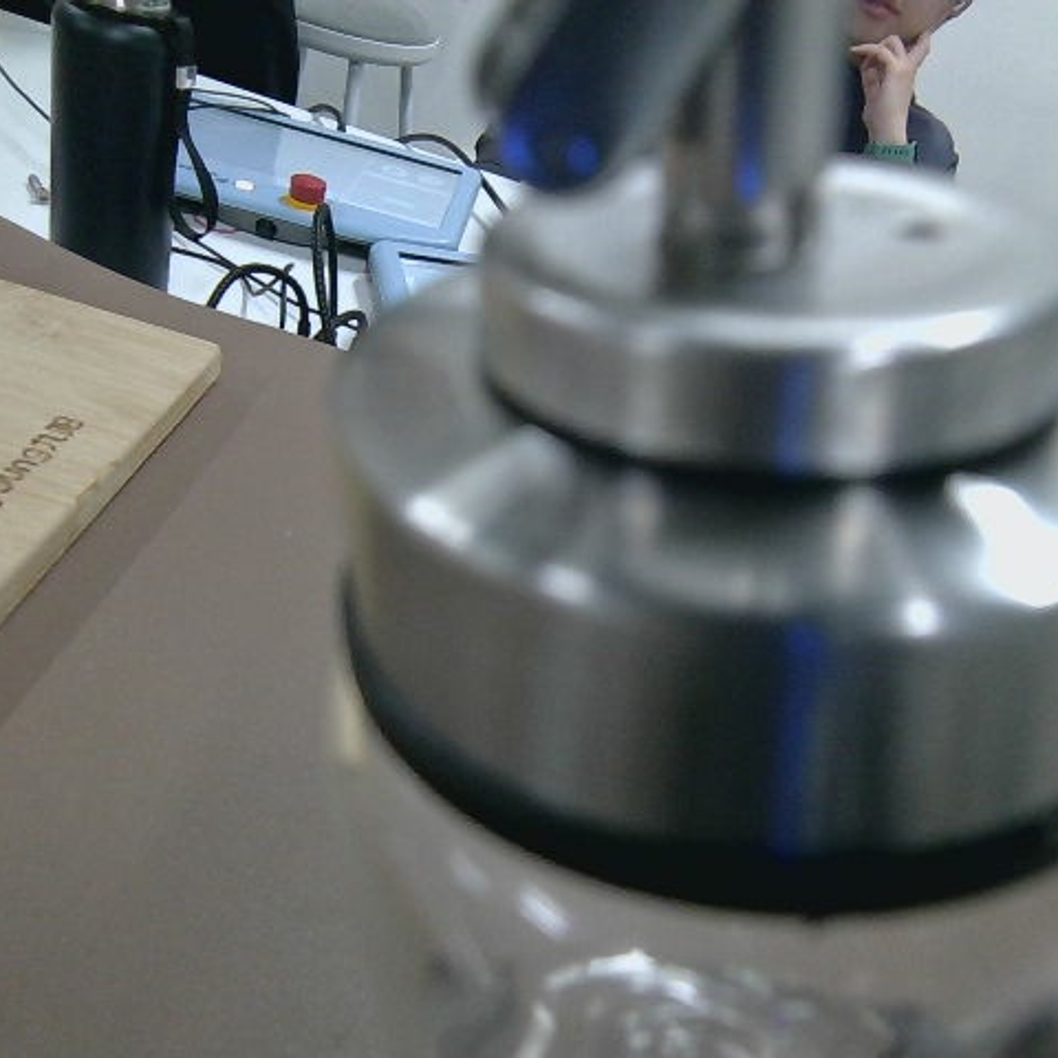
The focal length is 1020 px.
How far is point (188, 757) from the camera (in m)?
0.292
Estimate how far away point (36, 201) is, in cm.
76.2
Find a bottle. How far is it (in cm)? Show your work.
Position in the image: (122, 54)
Opposite edges: (51, 141), (176, 144)
Size in pixels = sqrt((176 - 51)^2 + (144 - 141)^2) = 125 px
Physical size: about 7.0 cm
Distance from the camera = focal length * physical size / size in pixels = 1020 * 7.0 / 125 = 57.1 cm
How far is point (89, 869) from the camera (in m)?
0.257
